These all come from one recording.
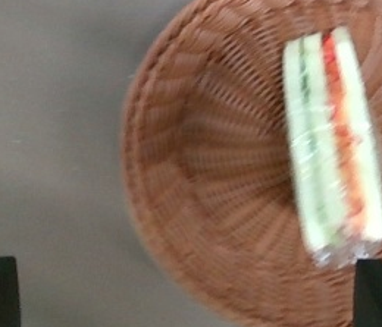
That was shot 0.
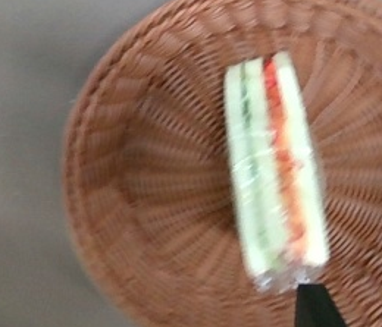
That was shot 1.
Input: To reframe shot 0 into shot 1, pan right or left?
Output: right
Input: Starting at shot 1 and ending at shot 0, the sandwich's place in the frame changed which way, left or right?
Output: right
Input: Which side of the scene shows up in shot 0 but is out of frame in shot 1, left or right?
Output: left
